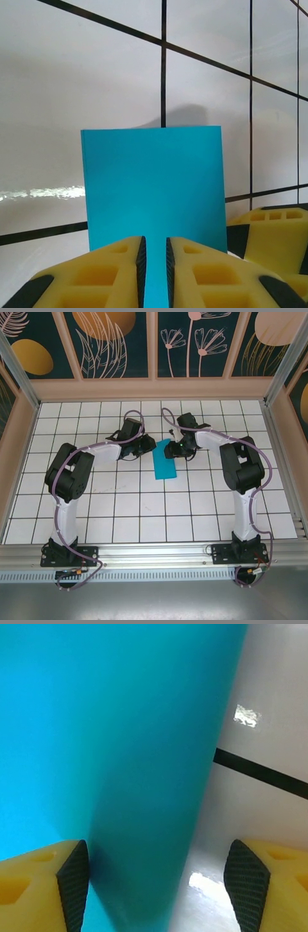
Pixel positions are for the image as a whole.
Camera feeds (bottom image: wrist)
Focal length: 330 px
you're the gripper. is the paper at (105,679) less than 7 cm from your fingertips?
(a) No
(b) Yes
b
